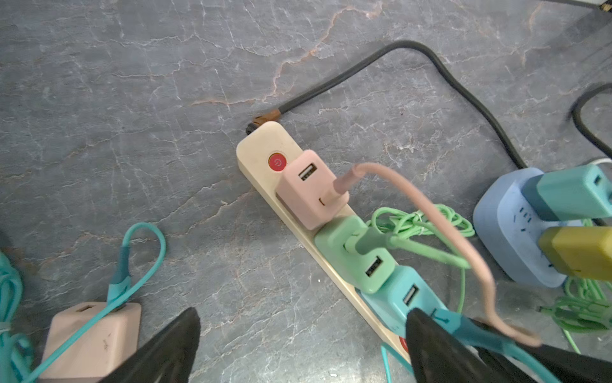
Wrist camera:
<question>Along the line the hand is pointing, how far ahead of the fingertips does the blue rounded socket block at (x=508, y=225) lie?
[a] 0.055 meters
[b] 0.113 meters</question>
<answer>[b] 0.113 meters</answer>
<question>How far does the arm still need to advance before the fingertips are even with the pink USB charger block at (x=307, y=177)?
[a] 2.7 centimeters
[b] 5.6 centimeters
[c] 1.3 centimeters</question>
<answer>[b] 5.6 centimeters</answer>
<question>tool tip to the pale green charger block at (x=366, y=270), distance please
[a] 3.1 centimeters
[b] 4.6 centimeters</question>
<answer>[b] 4.6 centimeters</answer>
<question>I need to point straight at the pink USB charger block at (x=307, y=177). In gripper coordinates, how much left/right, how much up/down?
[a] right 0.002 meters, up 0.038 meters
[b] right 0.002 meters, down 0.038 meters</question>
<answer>[a] right 0.002 meters, up 0.038 meters</answer>
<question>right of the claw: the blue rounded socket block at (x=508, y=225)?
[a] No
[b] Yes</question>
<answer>[b] Yes</answer>
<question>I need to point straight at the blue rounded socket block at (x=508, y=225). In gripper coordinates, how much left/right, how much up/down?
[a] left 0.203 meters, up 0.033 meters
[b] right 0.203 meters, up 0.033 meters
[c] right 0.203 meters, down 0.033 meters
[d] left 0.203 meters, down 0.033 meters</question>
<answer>[c] right 0.203 meters, down 0.033 meters</answer>
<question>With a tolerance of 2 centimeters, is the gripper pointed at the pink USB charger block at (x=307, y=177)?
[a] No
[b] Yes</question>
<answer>[a] No</answer>
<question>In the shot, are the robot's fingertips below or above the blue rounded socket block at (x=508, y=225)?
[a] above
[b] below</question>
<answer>[b] below</answer>
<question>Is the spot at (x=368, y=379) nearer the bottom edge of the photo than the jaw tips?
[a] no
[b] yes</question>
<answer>[b] yes</answer>
